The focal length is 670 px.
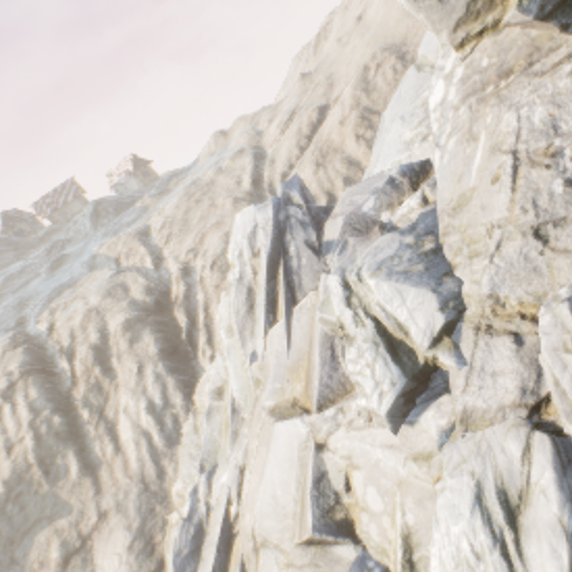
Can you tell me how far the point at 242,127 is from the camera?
66481mm

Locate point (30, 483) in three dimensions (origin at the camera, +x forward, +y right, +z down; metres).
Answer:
(35.89, -12.26, 9.82)

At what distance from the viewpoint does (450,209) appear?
19.5 meters

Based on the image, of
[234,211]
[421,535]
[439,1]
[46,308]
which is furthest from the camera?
[46,308]

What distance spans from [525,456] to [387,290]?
6334 mm

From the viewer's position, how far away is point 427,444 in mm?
18463

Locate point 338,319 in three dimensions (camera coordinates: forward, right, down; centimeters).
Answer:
(2091, 178, 104)

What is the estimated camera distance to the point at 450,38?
66.0 feet

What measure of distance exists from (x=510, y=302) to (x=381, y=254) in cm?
503

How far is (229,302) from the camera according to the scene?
97.7 ft

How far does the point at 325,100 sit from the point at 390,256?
1183 inches

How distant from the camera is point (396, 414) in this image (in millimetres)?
19138

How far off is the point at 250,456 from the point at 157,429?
372 inches

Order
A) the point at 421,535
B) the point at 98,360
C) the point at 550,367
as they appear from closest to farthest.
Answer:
the point at 550,367 < the point at 421,535 < the point at 98,360

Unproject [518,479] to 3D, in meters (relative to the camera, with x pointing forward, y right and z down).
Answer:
(15.19, 5.62, 4.63)

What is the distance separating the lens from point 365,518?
1995cm

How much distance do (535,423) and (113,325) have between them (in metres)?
31.1

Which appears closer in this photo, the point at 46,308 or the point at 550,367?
the point at 550,367

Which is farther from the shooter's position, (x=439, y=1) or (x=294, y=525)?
(x=294, y=525)

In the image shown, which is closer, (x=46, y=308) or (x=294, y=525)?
(x=294, y=525)

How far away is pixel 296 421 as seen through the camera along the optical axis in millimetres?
23180

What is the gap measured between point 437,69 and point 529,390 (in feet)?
38.4

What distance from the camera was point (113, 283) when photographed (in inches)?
1873
